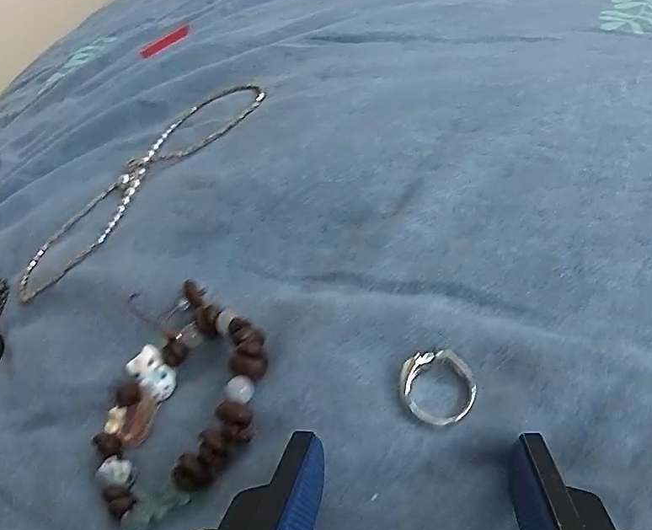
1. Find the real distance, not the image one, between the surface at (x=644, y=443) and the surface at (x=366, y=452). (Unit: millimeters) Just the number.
68
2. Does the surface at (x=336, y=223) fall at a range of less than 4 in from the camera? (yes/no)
no
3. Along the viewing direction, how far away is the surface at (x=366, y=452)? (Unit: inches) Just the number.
5
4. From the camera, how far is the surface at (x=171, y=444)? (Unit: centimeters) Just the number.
14
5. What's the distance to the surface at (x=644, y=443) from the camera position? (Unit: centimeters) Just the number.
10
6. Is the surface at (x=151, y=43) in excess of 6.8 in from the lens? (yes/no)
yes
